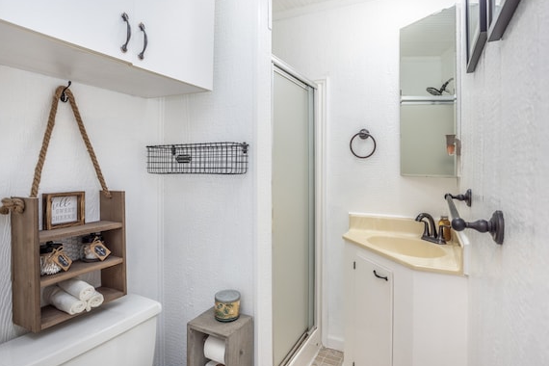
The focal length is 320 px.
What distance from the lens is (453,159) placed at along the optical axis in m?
1.75

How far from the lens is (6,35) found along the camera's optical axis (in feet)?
2.61

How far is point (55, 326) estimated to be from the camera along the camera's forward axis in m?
1.06

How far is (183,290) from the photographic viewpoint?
142cm

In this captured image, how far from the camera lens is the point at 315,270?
7.15 ft

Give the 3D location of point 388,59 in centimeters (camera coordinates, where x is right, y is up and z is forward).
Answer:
(73, 79, 200)

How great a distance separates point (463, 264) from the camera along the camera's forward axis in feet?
3.99

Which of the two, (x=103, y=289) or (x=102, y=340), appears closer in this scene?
(x=102, y=340)

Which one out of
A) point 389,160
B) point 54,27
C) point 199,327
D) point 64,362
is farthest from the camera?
point 389,160

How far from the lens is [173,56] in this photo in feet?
3.68

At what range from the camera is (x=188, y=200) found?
4.62 ft

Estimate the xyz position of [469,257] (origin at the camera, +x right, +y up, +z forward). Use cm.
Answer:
(72, -27, 113)

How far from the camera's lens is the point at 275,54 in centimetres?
239

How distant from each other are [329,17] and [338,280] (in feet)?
5.94

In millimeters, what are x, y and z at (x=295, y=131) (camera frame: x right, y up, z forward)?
(127, 309, 1908)

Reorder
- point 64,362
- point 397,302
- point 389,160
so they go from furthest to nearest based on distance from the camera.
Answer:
point 389,160, point 397,302, point 64,362

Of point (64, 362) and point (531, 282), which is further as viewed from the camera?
point (64, 362)

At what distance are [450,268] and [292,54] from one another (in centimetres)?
175

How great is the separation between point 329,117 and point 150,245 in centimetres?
139

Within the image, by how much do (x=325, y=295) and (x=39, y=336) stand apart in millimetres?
1647

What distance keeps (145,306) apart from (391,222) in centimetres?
147

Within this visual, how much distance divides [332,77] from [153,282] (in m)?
1.68

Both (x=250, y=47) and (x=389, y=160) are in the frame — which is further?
(x=389, y=160)
